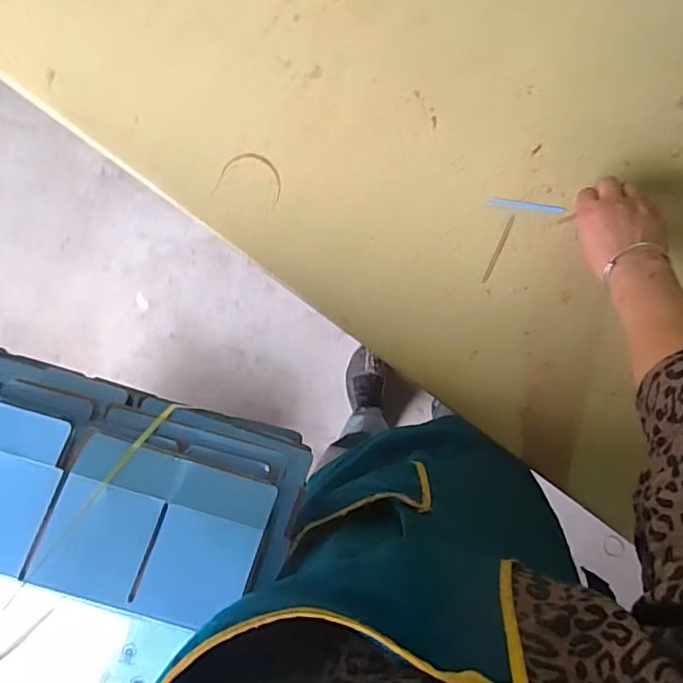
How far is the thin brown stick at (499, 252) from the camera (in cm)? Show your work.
Endpoints: (513, 214), (484, 284)
Physical span ≈ 9.3 cm
Apparent span = √((513 − 484)² + (284 − 214)²) = 76 px
Focal length ≈ 530 px
Distance from the camera = focal length × physical span / apparent span = 530 × 9.3 / 76 = 64.9 cm
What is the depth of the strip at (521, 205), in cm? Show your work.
Endpoints: (487, 202), (565, 211)
Physical span ≈ 9.5 cm
Apparent span = √((565 − 487)² + (211 − 202)²) = 79 px
Distance from the camera = focal length × physical span / apparent span = 530 × 9.5 / 79 = 63.7 cm
